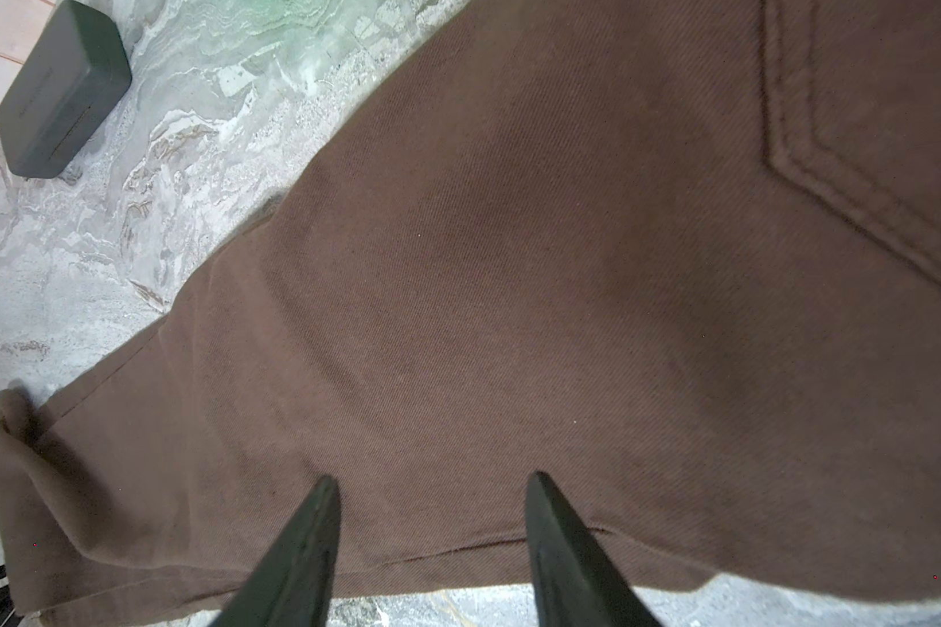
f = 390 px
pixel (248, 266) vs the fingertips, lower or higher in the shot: higher
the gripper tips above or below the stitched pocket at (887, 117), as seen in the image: below
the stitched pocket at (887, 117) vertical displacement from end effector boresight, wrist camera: 7.8cm up
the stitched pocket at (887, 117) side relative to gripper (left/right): right
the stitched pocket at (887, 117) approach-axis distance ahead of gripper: 3.0cm
